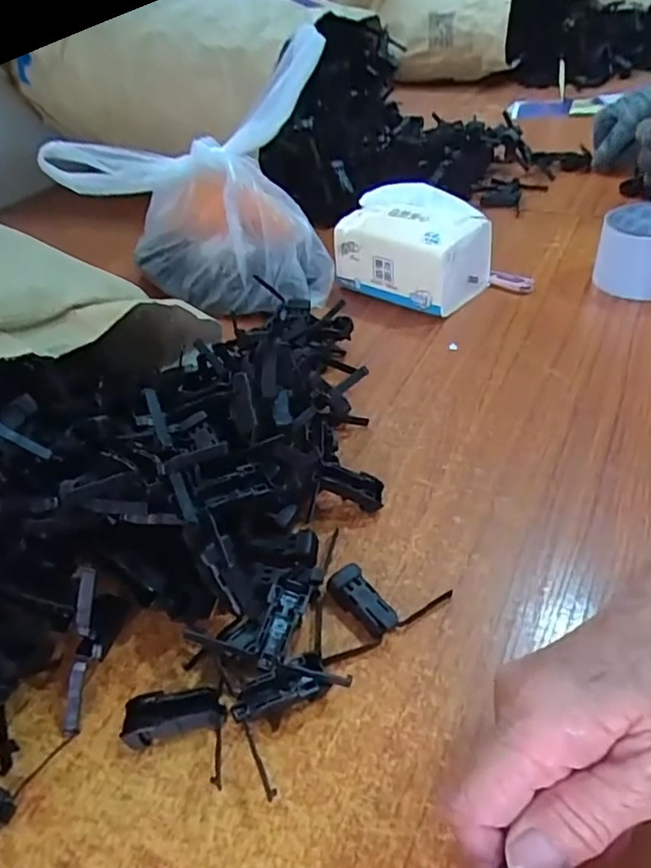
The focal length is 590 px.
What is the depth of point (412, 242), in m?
0.546
